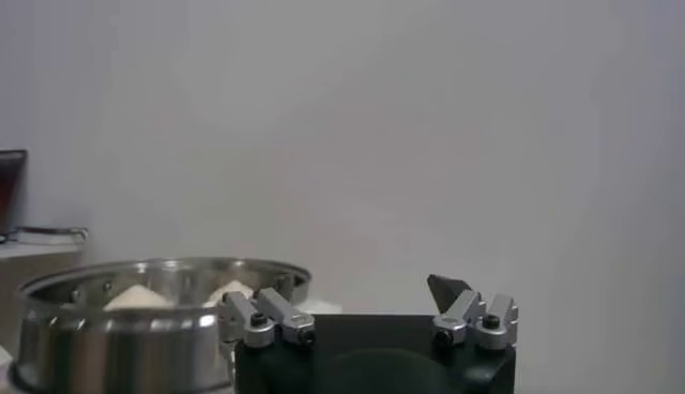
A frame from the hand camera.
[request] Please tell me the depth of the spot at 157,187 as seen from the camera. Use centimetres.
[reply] Close to 80.8 centimetres.
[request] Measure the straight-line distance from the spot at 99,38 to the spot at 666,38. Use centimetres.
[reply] About 116.9 centimetres, straight-line.
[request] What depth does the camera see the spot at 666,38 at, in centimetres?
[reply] 50.7 centimetres, roughly.
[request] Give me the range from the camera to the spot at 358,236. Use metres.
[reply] 0.643 metres, roughly.
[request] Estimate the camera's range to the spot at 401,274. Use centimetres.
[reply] 61.4 centimetres from the camera.
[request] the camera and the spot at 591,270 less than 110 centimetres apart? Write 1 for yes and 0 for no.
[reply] 1
